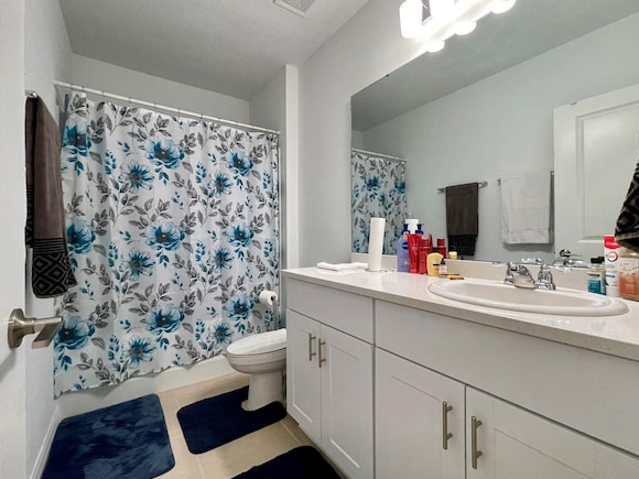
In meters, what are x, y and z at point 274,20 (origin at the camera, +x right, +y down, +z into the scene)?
(-0.28, -1.40, 1.81)

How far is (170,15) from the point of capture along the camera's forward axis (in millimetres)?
1775

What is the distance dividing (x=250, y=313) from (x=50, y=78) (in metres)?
1.79

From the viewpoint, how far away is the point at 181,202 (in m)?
1.96

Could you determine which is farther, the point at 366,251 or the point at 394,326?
the point at 366,251

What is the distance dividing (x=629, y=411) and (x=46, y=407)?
2.20 m

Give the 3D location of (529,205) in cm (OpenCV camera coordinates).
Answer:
(78, -13, 105)

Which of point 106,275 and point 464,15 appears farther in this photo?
point 106,275

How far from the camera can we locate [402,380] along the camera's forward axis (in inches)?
35.6

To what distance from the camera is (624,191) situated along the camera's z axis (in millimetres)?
831

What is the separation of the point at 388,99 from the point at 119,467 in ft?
7.32

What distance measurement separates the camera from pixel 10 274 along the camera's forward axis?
495 millimetres

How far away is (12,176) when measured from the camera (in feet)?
1.70

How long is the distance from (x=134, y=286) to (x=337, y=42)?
2062 mm

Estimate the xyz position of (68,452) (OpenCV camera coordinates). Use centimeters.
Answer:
(-120, 102, 145)

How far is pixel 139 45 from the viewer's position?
80.2 inches

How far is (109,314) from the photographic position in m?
1.78

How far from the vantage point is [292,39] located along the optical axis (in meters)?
1.97

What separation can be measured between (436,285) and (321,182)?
128cm

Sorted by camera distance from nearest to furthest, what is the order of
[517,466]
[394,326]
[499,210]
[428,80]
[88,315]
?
[517,466] < [394,326] < [499,210] < [428,80] < [88,315]

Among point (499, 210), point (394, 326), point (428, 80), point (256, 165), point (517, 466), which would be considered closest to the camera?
point (517, 466)

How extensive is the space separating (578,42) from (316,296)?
1313 mm

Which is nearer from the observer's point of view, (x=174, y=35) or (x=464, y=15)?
(x=464, y=15)
